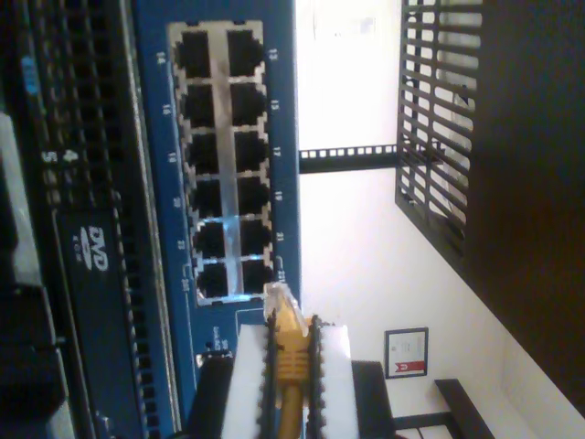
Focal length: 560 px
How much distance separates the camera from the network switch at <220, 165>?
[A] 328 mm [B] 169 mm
[B]

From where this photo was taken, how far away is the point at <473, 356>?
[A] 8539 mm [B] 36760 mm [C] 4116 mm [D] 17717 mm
[C]

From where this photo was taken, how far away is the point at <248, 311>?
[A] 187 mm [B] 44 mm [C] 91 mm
[A]

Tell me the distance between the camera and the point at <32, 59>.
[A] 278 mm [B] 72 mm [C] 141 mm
[C]

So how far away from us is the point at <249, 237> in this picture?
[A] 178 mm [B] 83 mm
[A]

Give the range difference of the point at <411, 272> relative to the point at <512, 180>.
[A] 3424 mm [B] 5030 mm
[A]

